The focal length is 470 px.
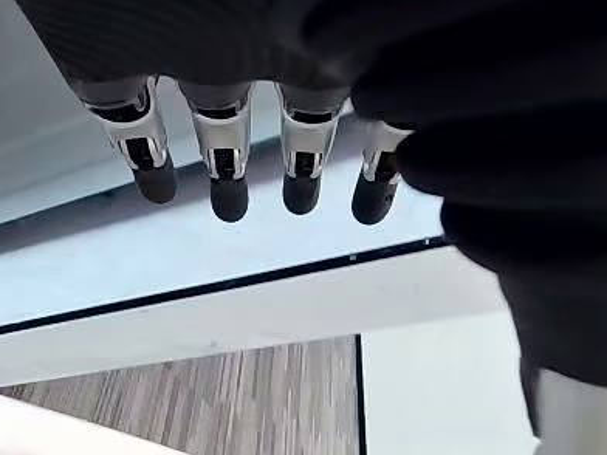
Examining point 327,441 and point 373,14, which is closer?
point 373,14

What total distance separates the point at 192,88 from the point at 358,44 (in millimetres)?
64

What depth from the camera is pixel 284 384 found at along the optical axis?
5.020 feet

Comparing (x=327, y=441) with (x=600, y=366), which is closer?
(x=600, y=366)

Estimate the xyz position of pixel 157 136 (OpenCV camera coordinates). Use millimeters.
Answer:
(-46, -28, 152)

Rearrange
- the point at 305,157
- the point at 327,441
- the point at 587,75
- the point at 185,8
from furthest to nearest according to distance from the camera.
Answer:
the point at 327,441, the point at 305,157, the point at 185,8, the point at 587,75

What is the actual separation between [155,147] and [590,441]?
0.458 ft

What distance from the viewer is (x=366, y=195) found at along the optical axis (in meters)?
0.188

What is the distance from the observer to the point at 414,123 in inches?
2.67

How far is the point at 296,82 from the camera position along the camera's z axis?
9.3cm

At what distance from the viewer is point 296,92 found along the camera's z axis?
13.6cm

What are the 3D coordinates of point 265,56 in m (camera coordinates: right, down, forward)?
(-0.007, -0.029, 0.084)

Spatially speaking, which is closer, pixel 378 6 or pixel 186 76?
pixel 378 6

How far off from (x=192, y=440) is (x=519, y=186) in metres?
1.119

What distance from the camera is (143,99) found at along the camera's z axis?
12.3 centimetres

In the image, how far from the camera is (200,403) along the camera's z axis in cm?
108.3

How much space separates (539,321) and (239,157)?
0.408ft

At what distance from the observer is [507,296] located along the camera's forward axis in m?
0.070

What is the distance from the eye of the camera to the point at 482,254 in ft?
0.216

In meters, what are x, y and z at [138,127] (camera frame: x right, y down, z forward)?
(-0.048, -0.028, 0.140)

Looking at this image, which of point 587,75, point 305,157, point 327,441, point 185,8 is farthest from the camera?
point 327,441
